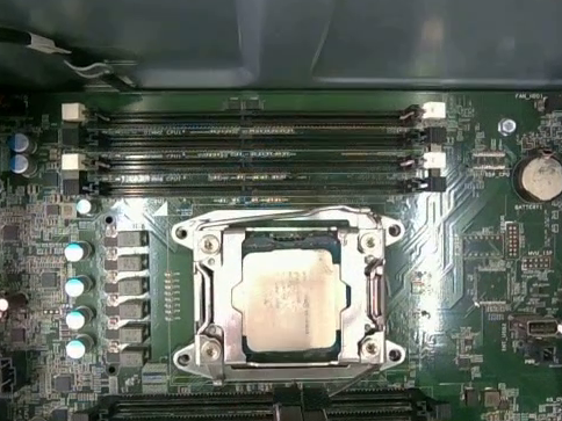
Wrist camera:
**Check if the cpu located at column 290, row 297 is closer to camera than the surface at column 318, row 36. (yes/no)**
No.

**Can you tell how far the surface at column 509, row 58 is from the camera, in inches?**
The camera is 7.1 in from the surface at column 509, row 58.

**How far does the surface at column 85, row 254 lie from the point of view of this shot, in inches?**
Its depth is about 7.7 in.

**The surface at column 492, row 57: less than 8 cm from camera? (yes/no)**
No.

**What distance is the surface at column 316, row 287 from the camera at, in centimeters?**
Approximately 19.8 cm.

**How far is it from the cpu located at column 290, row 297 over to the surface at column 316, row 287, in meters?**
About 0.012 m.

